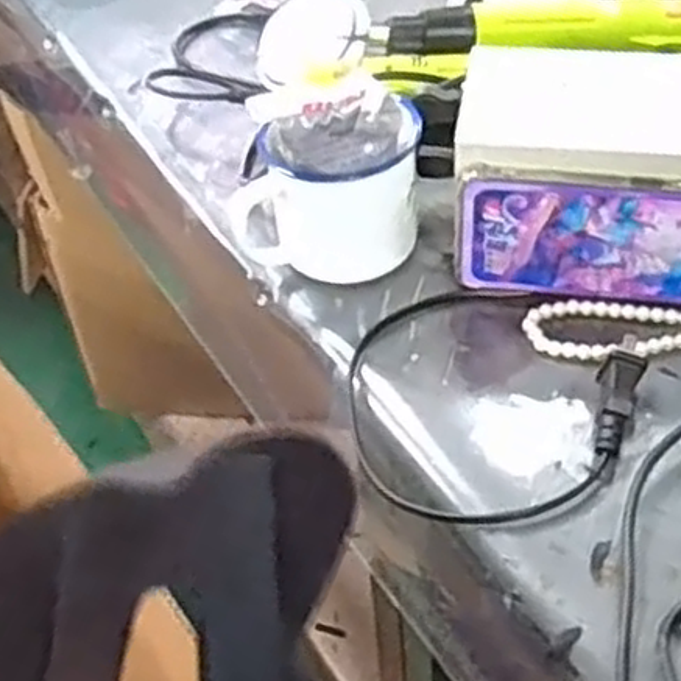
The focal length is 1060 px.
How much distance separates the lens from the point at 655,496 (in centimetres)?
48.7

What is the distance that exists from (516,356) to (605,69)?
6.50 inches

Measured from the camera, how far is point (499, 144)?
0.53 meters

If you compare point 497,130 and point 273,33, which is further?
point 273,33

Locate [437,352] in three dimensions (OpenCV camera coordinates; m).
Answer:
(0.052, 0.007, 0.569)

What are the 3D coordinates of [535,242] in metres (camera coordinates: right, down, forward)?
(0.102, -0.052, 0.550)

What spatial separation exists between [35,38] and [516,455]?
589mm

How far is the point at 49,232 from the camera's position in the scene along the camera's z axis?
1.18m

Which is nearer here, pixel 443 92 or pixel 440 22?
pixel 443 92

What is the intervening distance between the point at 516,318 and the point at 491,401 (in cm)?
5.6

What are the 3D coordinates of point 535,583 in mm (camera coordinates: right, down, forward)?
(84, 105, 460)

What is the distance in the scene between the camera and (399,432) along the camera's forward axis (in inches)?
20.79

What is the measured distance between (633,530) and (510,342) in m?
0.13

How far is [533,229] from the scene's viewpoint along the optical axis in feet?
1.79

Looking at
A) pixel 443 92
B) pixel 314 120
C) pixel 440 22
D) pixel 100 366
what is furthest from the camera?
pixel 100 366

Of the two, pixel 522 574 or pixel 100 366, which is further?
pixel 100 366

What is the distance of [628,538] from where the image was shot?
0.46 metres

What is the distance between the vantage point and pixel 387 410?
0.54m

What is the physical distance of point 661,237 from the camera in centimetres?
53.0

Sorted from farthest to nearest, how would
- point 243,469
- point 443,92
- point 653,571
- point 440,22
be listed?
point 440,22, point 443,92, point 653,571, point 243,469

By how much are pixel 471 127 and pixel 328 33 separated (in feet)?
0.66

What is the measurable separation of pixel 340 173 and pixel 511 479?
0.17 meters

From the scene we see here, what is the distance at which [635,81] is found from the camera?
0.56m
